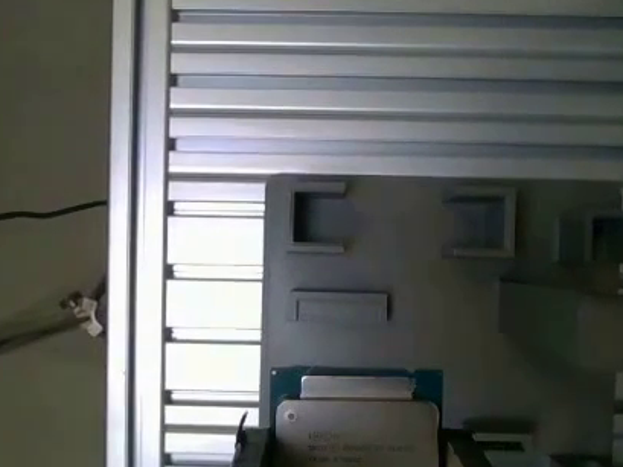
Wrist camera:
Find the distance between the grey tray at pixel (415, 350) and the camera. [mm] A rough figure will do. Digits only.
365

Find the distance between the point at (28, 22) and the camera. [mm] A rough figure will do. Digits only.
1215

Find the distance between the point at (22, 207) and the camera. [mm] A rough figure will do. Digits only.
1202

Find the distance between the point at (608, 428) and the camera. [mm] A rough figure will do. Digits only.
364

